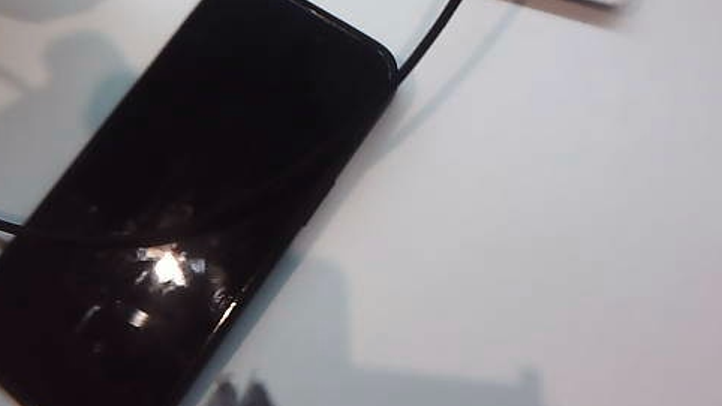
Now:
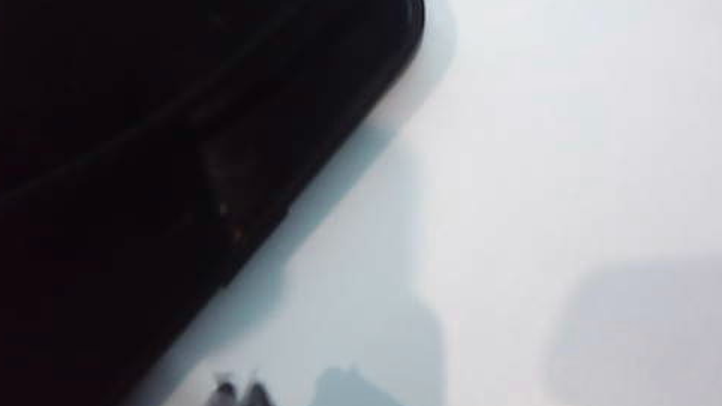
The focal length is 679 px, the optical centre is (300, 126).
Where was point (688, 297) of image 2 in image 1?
[628, 276]
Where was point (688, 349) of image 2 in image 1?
[631, 306]
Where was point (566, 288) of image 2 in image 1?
[559, 276]
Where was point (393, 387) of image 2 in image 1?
[464, 341]
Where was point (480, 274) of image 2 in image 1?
[509, 272]
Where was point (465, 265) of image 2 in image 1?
[499, 267]
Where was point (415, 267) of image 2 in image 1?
[471, 270]
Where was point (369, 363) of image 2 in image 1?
[448, 328]
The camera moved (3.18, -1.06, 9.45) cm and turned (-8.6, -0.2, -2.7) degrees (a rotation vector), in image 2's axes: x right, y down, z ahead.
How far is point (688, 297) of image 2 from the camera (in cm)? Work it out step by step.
In image 1: (628, 276)
Lens distortion: small
Without the rotation = (628, 276) rotated by (8.6, 0.2, 2.7) degrees = (618, 187)
Parallax in y = 187 − 297 = -110 px
Pixels from centre = 187 − 126 = 61 px
Depth = (focal length × move down − pixels from centre × move ahead) / parallax = (679 × (-1.06) − 61 × 9.45) / (-110) = (-719.74 − 576.45) / (-110) = -1296.19 / (-110) = 11.8 cm
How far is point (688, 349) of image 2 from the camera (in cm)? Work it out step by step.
In image 1: (631, 306)
Lens distortion: small
Without the rotation = (631, 306) rotated by (8.6, 0.2, 2.7) degrees = (618, 215)
Parallax in y = 215 − 349 = -134 px
Pixels from centre = 215 − 126 = 89 px
Depth = (focal length × move down − pixels from centre × move ahead) / parallax = (679 × (-1.06) − 89 × 9.45) / (-134) = (-719.74 − 841.05) / (-134) = -1560.79 / (-134) = 11.6 cm
